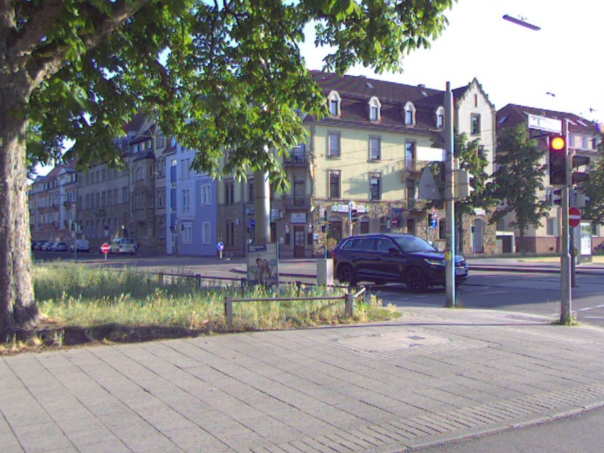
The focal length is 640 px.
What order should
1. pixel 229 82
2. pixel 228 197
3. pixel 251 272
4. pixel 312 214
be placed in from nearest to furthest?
1. pixel 229 82
2. pixel 251 272
3. pixel 312 214
4. pixel 228 197

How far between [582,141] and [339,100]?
1374 inches

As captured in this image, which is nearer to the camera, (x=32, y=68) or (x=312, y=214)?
(x=32, y=68)

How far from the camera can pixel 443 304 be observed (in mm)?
13157

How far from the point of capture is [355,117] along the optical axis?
58.0 metres

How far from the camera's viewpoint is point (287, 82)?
1034 centimetres

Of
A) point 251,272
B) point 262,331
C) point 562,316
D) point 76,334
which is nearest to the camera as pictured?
point 76,334

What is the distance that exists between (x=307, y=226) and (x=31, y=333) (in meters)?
48.2

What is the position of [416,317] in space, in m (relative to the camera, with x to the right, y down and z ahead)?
(1.79, 1.36, 10.05)

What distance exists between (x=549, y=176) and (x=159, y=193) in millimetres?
71007

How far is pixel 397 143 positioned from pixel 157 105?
50.1m

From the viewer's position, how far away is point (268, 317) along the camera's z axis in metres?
9.20

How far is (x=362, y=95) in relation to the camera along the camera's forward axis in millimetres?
60433

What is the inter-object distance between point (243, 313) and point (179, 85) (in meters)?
5.02

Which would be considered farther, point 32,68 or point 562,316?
point 562,316

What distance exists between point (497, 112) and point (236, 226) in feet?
118

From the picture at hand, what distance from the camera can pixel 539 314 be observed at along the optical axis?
12.0 meters

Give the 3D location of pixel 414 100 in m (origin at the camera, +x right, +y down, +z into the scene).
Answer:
(11.24, -12.10, 64.32)

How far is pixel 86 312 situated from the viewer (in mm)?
8700

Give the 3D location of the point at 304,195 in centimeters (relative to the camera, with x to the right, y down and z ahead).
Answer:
(24, -257, 5564)

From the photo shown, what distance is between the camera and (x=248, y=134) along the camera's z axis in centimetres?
1193

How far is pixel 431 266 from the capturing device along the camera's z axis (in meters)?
18.4

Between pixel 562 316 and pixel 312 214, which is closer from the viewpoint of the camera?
pixel 562 316
